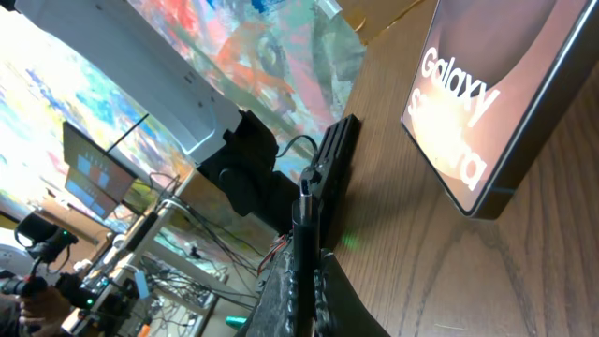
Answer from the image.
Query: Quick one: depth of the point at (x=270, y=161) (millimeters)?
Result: 349 mm
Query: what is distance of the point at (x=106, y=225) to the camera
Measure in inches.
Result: 121.6 in
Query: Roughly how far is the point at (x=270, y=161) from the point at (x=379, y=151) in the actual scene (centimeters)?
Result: 15.2 cm
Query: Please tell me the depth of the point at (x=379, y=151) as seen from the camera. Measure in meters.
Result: 0.405 m
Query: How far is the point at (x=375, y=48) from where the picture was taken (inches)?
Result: 26.8 in
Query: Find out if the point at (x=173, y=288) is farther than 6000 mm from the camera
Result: no
